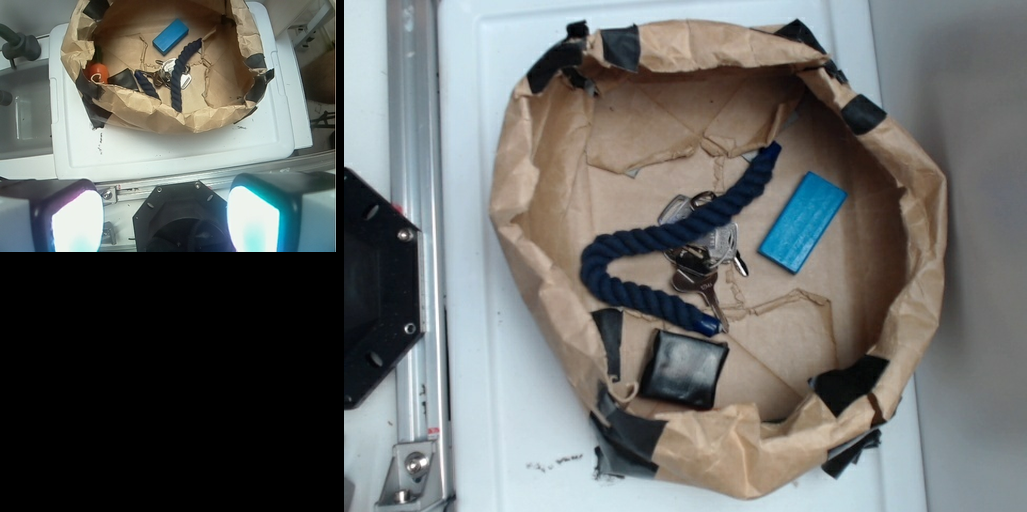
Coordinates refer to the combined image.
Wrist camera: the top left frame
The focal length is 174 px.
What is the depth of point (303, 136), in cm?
28.8
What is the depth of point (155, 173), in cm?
28.7
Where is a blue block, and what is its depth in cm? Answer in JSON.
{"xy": [170, 36], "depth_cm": 29.5}
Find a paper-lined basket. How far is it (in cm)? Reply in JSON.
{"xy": [210, 118], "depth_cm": 19.6}
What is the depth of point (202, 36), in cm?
30.1
